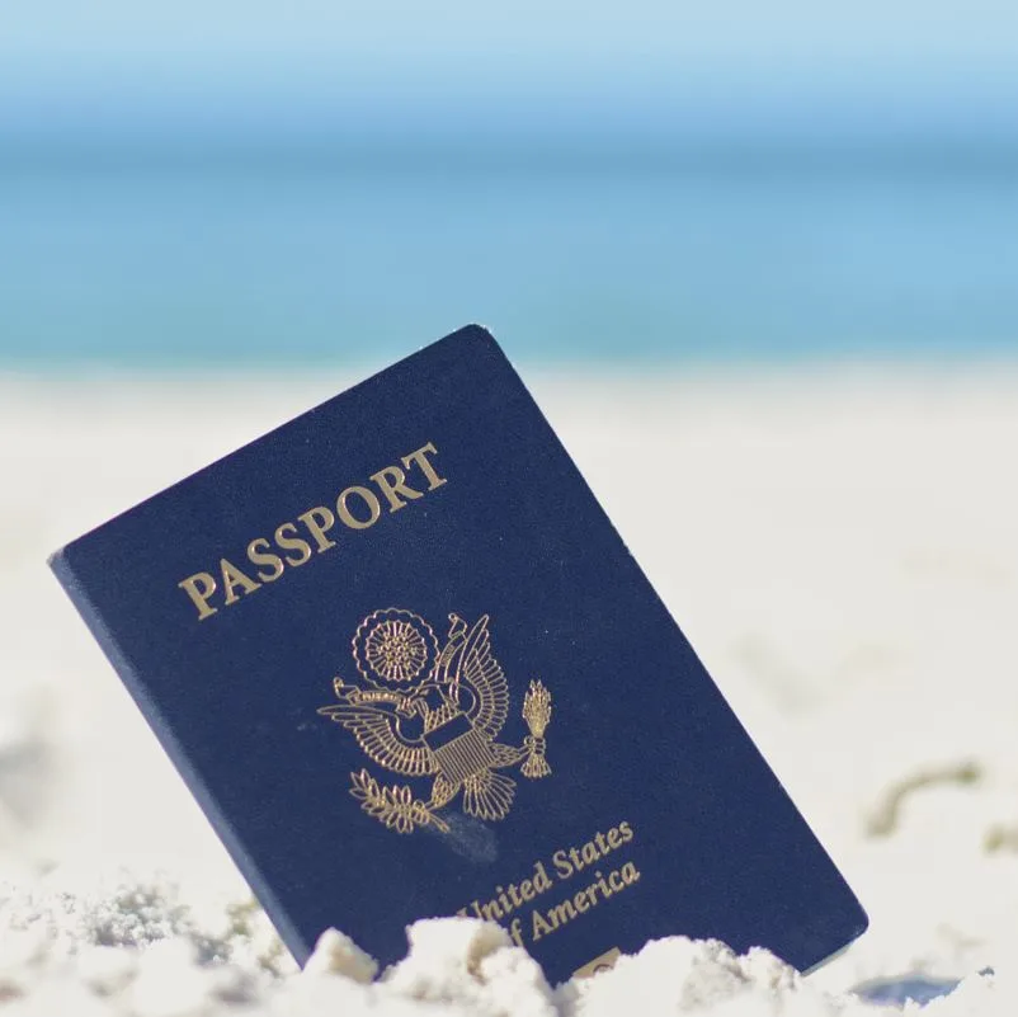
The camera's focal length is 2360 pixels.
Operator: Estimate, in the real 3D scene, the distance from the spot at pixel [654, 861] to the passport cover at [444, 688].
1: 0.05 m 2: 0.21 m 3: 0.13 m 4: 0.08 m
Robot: 1
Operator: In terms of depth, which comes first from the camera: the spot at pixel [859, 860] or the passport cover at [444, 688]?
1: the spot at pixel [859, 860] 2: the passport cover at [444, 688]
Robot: 2
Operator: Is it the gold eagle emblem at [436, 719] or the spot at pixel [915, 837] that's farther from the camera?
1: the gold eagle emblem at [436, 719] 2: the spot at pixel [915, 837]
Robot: 2
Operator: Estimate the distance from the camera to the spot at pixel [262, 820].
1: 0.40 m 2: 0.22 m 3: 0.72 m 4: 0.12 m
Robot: 1
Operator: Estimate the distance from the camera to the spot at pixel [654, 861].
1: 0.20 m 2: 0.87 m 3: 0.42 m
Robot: 3
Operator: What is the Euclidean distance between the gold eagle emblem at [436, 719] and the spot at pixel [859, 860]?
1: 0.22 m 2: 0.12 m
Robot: 2
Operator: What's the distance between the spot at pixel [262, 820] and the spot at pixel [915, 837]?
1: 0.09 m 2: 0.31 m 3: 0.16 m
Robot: 3
